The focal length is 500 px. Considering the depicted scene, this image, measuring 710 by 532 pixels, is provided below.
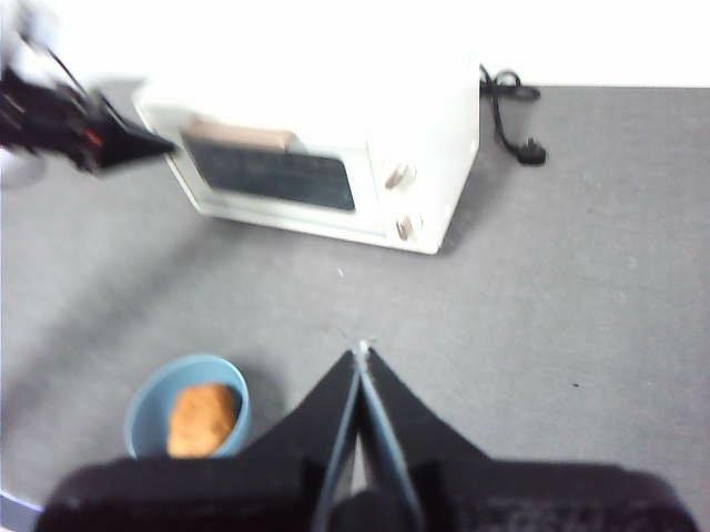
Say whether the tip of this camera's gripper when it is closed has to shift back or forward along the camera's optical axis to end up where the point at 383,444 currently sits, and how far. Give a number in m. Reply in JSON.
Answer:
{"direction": "back", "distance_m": 0.043}

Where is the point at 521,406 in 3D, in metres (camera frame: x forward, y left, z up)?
(0.488, -0.154, -0.138)

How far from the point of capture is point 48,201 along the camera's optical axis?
838 millimetres

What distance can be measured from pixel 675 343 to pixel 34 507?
26.21 inches

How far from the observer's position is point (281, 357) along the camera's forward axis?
57.2cm

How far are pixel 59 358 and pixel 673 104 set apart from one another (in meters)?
0.91

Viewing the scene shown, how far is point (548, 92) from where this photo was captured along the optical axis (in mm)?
807

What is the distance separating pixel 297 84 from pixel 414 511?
1.757ft

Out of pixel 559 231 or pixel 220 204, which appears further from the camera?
pixel 220 204

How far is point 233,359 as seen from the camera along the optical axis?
1.907ft

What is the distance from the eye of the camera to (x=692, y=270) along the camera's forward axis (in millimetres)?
552

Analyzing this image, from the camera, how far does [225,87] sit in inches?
22.40

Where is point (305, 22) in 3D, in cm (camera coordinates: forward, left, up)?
(64.5, 7.5, 31.1)

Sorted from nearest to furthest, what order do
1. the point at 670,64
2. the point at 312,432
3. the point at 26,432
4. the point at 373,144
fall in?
the point at 312,432, the point at 373,144, the point at 26,432, the point at 670,64

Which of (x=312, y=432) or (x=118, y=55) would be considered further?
(x=118, y=55)

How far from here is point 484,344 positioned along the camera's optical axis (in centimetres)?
53.8

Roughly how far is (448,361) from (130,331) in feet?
1.30

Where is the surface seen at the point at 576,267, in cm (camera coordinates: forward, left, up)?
(58.1, -24.6, -0.4)

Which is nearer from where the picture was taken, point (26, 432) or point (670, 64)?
point (26, 432)

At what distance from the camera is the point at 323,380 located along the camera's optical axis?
0.354ft

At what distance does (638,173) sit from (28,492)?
0.81m

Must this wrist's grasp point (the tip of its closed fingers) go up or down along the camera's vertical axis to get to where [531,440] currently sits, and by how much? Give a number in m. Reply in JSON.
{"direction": "down", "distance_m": 0.138}

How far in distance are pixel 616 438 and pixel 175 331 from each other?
49.4cm

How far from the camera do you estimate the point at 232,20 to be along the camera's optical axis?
68.0cm

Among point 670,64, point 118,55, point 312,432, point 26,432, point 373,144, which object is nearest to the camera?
point 312,432

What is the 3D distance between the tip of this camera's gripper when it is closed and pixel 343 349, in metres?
0.44

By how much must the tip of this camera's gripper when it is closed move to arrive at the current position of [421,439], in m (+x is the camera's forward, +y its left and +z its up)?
(-0.049, -0.010, -0.004)
